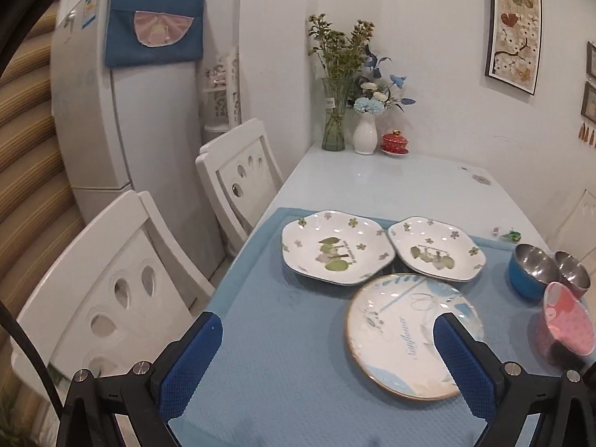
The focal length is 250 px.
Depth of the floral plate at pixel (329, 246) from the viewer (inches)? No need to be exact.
about 17 in
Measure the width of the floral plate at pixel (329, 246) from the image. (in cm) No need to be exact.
about 18 cm
